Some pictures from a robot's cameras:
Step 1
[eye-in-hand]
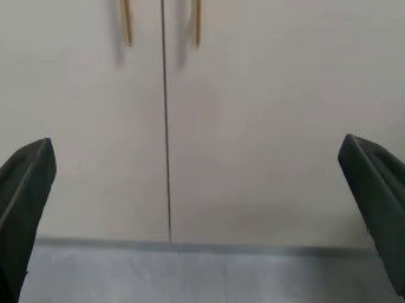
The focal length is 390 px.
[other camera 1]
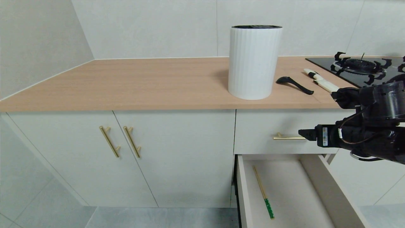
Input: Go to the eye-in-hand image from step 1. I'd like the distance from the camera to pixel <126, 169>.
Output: Roughly 69.0 centimeters.
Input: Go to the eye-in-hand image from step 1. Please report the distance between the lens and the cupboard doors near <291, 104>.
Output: Roughly 59.7 centimeters.
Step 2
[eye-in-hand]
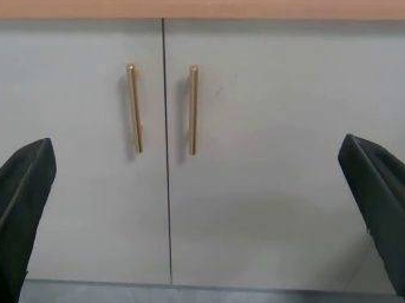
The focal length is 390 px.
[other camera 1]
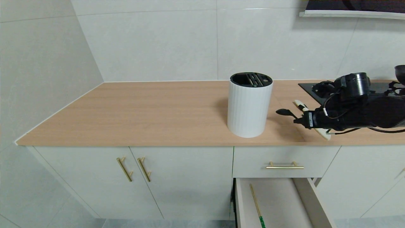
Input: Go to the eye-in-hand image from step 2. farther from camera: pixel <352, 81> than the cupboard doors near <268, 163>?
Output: No.
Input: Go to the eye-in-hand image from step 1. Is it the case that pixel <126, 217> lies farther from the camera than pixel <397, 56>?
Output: Yes.
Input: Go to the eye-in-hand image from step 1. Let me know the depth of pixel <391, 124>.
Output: Roughly 62.6 centimeters.
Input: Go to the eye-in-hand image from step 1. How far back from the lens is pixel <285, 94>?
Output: Roughly 58.5 centimeters.
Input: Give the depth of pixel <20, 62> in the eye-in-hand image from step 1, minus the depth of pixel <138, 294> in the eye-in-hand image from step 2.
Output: -54.1 centimeters.
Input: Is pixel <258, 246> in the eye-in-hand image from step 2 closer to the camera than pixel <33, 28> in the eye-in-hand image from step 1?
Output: No.
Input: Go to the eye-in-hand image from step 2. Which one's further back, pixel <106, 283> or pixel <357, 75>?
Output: Pixel <106, 283>.
